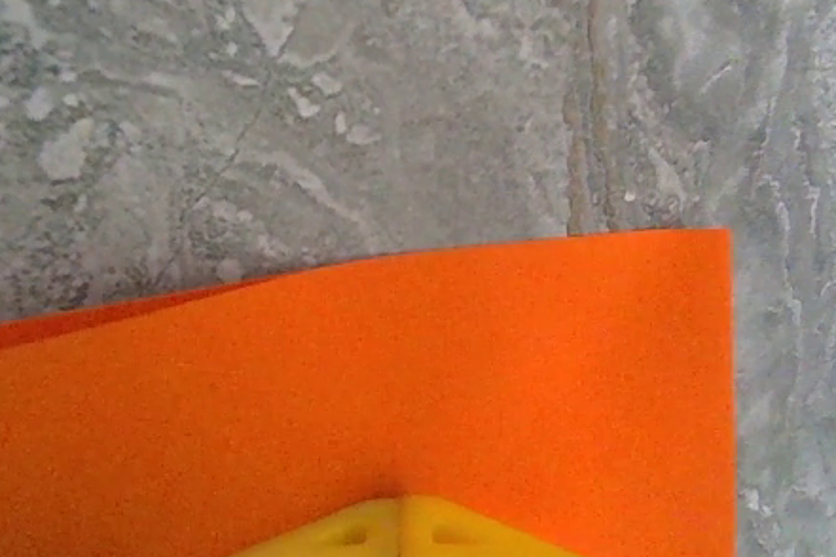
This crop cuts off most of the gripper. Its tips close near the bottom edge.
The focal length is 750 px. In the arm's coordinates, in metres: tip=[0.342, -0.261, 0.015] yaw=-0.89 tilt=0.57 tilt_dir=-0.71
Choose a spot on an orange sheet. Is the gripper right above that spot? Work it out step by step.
Orange sheet: pixel (336, 376)
Where the gripper would land: (389, 536)
Offset right in the image ≈ -0.008 m
Offset up in the image ≈ 0.026 m
Image right, in the arm's axes = (cos(yaw), sin(yaw)) = (cos(-0.89), sin(-0.89)) = (0.629, -0.777)
Image up, in the arm's axes = (-sin(yaw), cos(yaw)) = (0.777, 0.629)
Move = offset right * image right + offset up * image up = -0.008 * (0.629, -0.777) + 0.026 * (0.777, 0.629) = (0.015, 0.023) m
New position = tip + move = (0.342, -0.261) + (0.015, 0.023) = (0.357, -0.238) m
Length of the move = sqrt(0.015^2 + 0.023^2) = 0.027 m
Lined up (within 0.02 m)? 0.027 >= 0.02, so no
